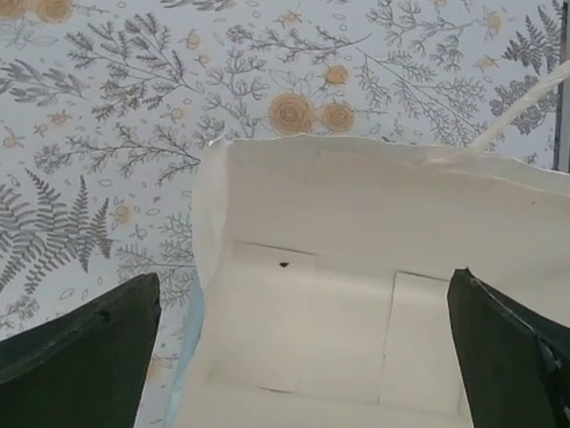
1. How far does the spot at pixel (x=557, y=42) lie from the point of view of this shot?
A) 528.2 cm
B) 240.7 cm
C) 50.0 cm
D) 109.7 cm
C) 50.0 cm
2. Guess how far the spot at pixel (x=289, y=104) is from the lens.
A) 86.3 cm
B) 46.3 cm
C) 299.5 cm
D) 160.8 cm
B) 46.3 cm
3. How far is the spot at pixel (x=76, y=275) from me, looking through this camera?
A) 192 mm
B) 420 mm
B) 420 mm
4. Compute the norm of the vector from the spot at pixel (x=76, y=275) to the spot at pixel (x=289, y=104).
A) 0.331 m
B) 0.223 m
B) 0.223 m
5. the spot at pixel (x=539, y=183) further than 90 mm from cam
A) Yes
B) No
A) Yes
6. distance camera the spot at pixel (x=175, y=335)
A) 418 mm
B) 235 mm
A) 418 mm
